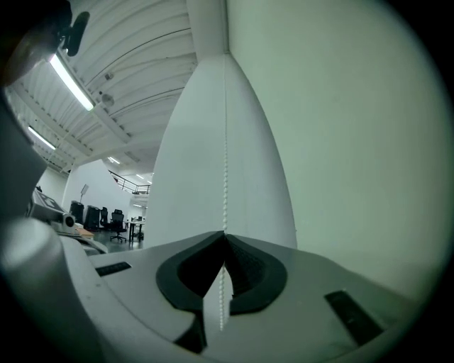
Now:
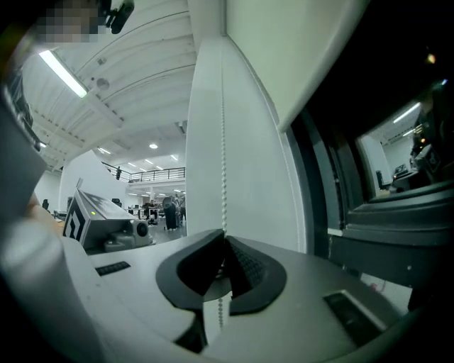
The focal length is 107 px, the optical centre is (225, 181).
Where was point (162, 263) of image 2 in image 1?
on the gripper
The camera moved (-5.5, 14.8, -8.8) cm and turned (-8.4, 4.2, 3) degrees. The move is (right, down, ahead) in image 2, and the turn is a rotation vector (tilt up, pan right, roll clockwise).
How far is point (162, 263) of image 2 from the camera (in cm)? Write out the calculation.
In image 1: it moves with the camera, so can't triangulate
Depth by eye ≈ 5.3 cm
